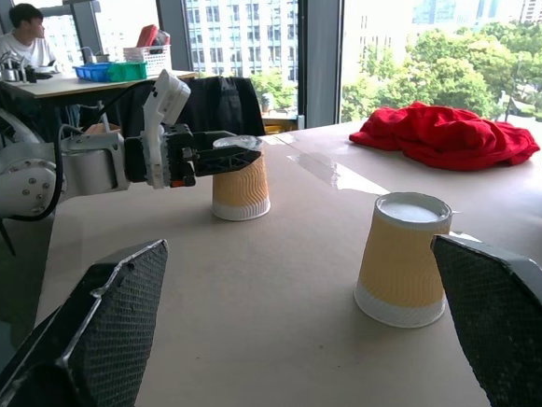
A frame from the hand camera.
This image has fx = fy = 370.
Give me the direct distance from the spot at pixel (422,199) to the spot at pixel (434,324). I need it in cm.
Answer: 9.2cm or so.
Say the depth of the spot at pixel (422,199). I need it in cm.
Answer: Roughly 27.9cm from the viewpoint.
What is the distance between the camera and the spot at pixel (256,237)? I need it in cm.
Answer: I'd say 39.6cm.
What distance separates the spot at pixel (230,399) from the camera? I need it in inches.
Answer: The camera is 8.7in from the spot at pixel (230,399).
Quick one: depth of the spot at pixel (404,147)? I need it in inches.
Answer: About 24.2in.
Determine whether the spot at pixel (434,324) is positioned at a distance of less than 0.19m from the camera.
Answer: no
